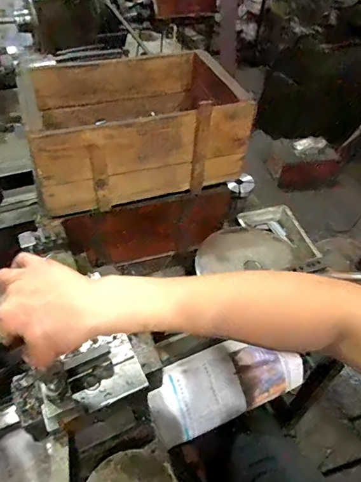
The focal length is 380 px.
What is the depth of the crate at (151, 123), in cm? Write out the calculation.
Opposite edges: (28, 144), (255, 113)
True size ≈ 41.6 cm
Size in pixels = √((255 - 28)² + (144 - 113)²) = 229 px
Distance from the camera = focal length · true size / size in pixels = 380 · 41.6 / 229 = 69.0 cm
